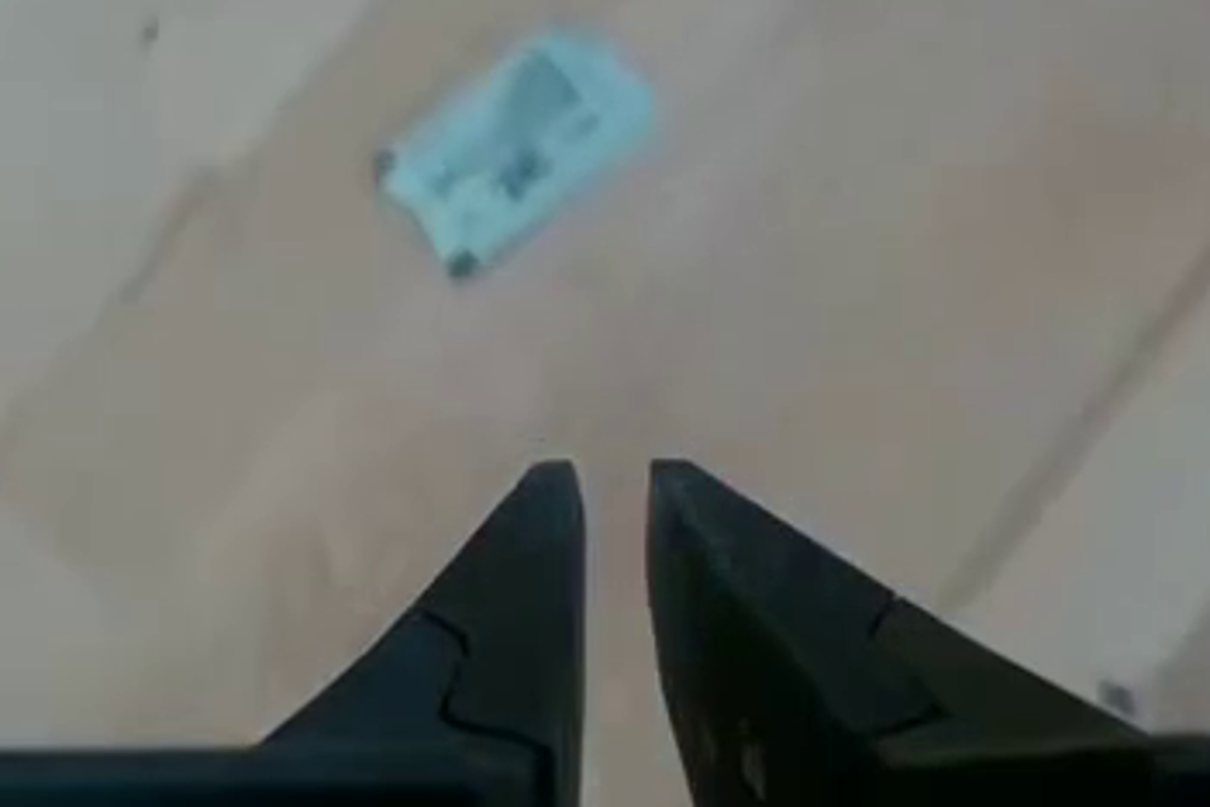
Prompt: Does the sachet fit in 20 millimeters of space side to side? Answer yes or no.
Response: No.

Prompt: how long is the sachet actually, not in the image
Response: 60 millimeters.

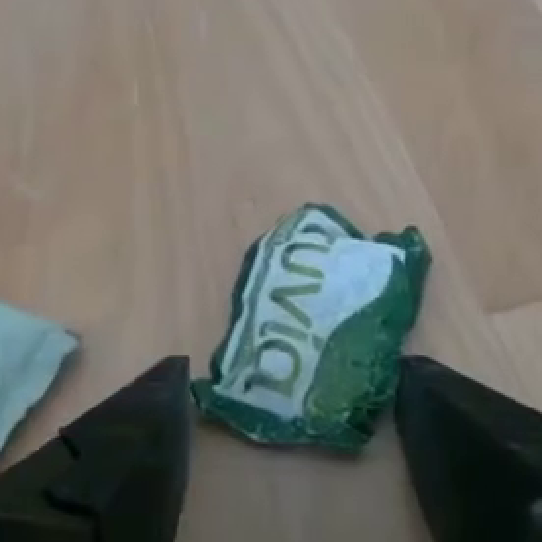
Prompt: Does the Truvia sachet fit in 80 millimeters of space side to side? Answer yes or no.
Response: Yes.

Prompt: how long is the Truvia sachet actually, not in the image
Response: 44 millimeters.

